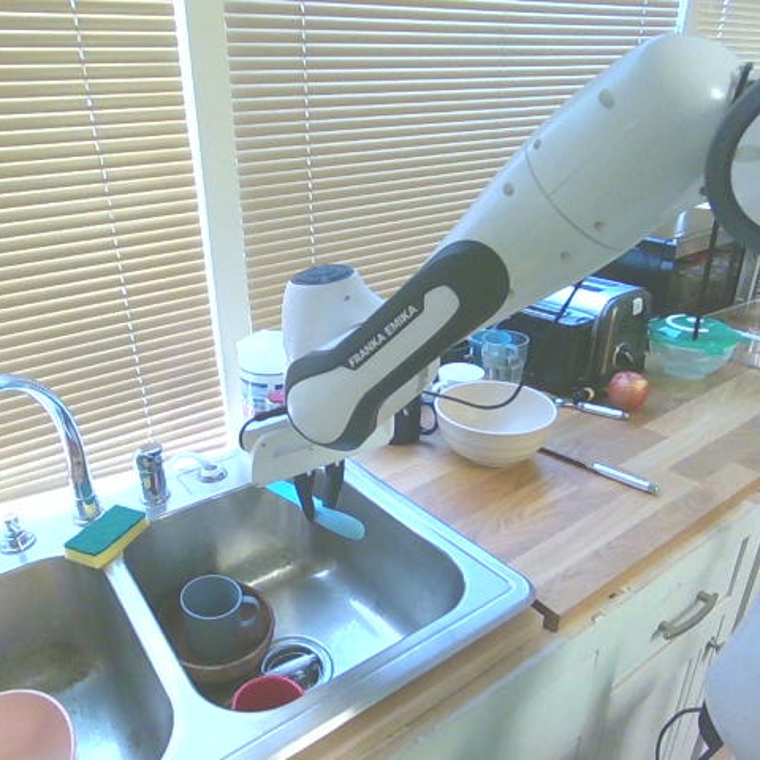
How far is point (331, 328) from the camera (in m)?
0.660
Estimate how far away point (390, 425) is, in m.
0.803
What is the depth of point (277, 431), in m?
0.730
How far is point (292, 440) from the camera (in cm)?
74.9
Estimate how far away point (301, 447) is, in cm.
75.8
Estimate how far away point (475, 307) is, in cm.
46.5
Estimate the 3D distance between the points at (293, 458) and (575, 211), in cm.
43.9
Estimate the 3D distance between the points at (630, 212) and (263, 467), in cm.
47.2
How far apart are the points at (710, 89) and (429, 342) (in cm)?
23.4
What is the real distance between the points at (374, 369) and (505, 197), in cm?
16.9
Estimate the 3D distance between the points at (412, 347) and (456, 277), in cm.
6.9
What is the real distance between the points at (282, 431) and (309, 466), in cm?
7.4
